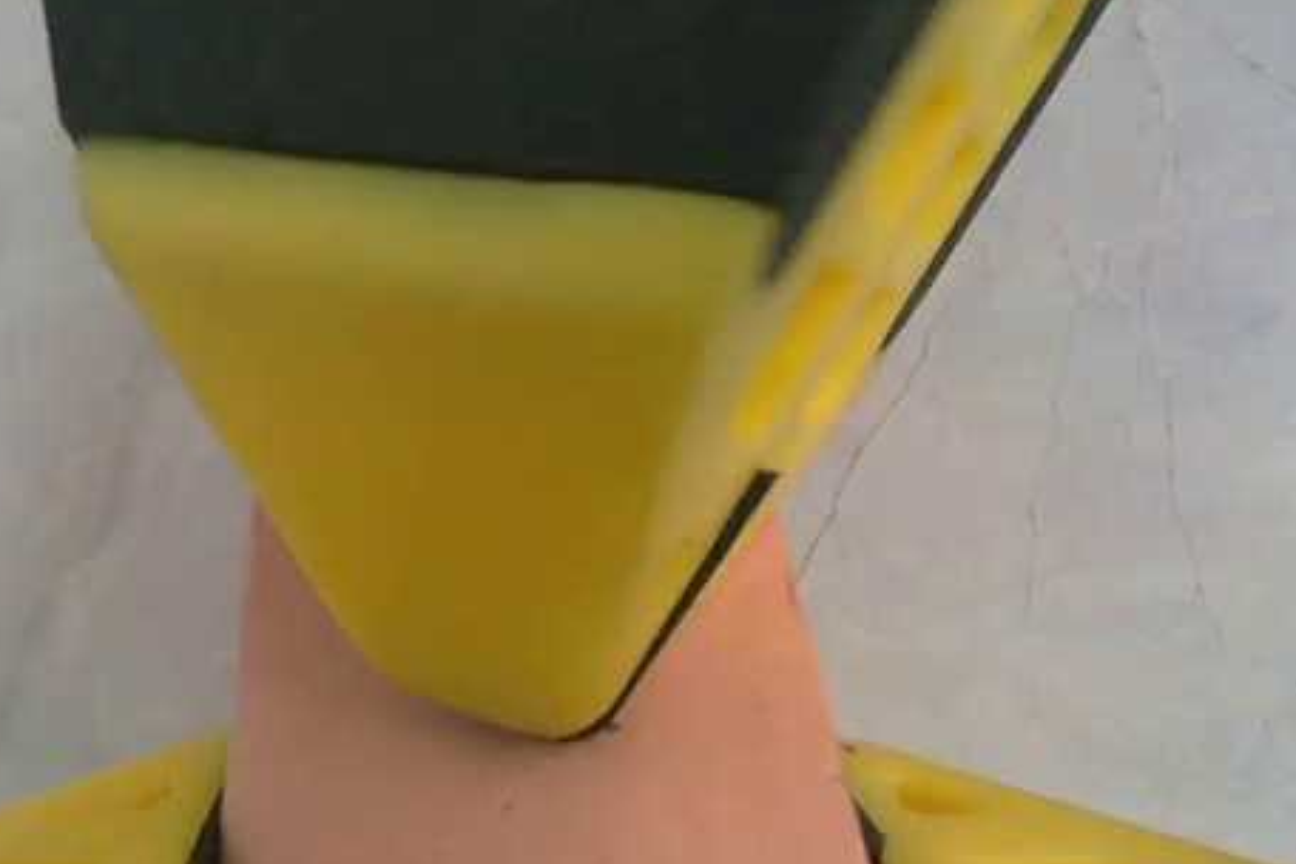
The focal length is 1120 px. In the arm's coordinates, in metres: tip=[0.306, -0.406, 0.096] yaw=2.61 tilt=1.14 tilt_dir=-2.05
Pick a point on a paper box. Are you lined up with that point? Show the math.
Paper box: at (518, 862)
Going straight down, the gripper lands at: (539, 803)
Offset right in the picture ~ 0.001 m
Offset up in the picture ~ -0.011 m
Picture right, in the arm's axes = (cos(yaw), sin(yaw)) = (cos(2.61), sin(2.61)) = (-0.862, 0.507)
Picture up, in the arm's axes = (-sin(yaw), cos(yaw)) = (-0.507, -0.862)
Move = offset right * picture right + offset up * picture up = 0.001 * (-0.862, 0.507) + (-0.011) * (-0.507, -0.862) = (0.005, 0.010) m
Target = tip + move = (0.306, -0.406) + (0.005, 0.010) = (0.311, -0.396) m
Distance to move = sqrt(0.005**2 + 0.010**2) = 0.011 m
Lined up (within 0.02 m)? 0.011 < 0.02, so yes
